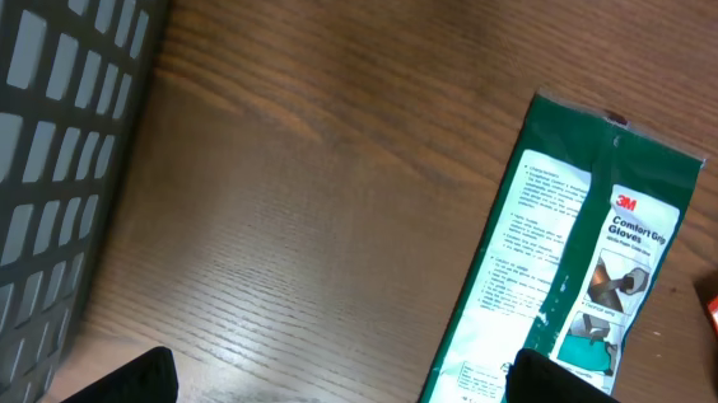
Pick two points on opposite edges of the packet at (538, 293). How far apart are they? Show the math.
Actual size ≈ 12.4 cm
Endpoints: (470, 268), (629, 328)
Size in pixels = √((629 - 470)² + (328 - 268)²) = 170 px
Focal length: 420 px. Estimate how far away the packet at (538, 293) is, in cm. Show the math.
Depth = focal length · actual size / size in pixels = 420 · 12.4 / 170 = 30.6 cm
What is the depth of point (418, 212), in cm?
29.9
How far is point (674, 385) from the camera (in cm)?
31.9
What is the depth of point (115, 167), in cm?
26.8
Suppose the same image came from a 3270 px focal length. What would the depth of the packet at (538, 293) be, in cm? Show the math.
Depth = focal length · actual size / size in pixels = 3270 · 12.4 / 170 = 238.5 cm
